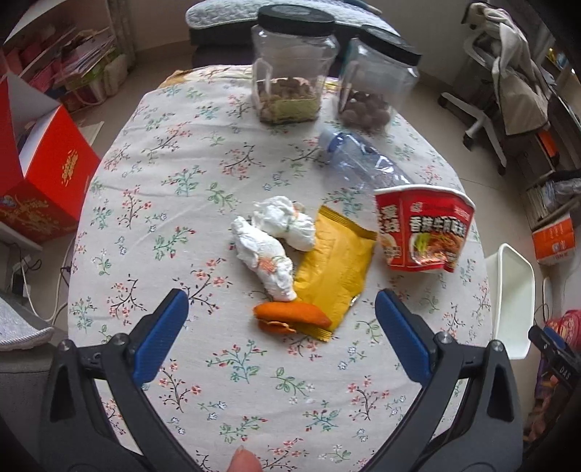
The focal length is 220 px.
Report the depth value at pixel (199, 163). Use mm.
263mm

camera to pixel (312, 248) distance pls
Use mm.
212mm

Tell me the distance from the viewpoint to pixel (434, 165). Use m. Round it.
0.31m

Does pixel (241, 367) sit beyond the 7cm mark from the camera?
yes

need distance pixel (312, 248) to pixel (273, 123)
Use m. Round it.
0.20m

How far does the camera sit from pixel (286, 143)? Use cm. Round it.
28cm

